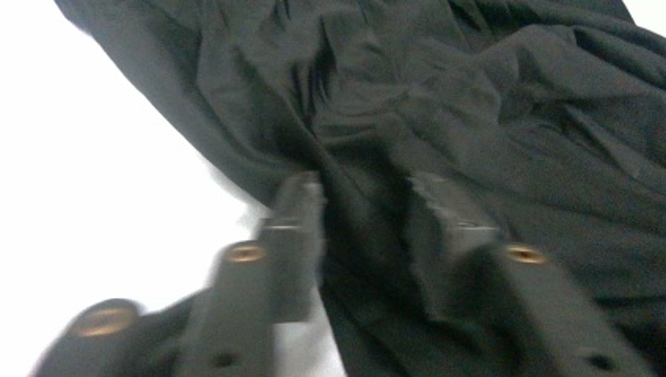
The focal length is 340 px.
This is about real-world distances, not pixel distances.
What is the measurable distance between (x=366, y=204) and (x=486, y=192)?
0.06 metres

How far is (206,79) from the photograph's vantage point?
12.6 centimetres

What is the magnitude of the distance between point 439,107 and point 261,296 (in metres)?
0.12

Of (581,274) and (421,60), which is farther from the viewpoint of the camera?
(421,60)

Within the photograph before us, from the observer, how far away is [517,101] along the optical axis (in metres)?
0.17

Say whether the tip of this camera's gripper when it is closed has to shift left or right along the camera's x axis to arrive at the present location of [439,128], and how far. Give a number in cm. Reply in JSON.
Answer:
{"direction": "right", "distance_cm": 3.5}

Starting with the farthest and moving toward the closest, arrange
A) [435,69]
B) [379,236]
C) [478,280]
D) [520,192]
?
[435,69] → [520,192] → [379,236] → [478,280]

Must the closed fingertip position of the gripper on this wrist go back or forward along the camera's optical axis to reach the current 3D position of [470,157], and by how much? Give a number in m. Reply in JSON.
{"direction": "forward", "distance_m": 0.026}

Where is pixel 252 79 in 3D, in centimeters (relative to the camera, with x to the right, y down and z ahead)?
(-3.1, -4.2, 13.1)

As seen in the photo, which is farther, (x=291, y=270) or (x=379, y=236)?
(x=379, y=236)

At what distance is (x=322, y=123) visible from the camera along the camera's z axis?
13.1cm

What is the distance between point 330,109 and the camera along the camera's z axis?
0.451 feet

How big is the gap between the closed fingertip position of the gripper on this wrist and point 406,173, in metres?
0.02

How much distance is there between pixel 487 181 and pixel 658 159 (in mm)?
103

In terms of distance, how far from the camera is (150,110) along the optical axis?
117mm

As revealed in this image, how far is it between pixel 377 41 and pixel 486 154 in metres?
0.07

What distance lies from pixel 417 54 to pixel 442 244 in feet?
0.40

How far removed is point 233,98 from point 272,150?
0.03m

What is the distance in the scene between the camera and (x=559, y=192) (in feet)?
0.47

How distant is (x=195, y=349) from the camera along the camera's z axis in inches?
1.92

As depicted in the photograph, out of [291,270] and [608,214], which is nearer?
[291,270]

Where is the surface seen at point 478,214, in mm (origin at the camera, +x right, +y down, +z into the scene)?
(33, 6, 78)

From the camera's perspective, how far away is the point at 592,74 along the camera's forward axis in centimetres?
17.4

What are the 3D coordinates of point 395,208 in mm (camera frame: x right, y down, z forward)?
(21, 6, 116)

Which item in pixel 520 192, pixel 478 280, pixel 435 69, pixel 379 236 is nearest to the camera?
pixel 478 280

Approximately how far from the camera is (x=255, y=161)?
0.11 meters

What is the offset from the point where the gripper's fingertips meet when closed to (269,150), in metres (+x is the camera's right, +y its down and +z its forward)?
(-0.032, -0.021, 0.006)
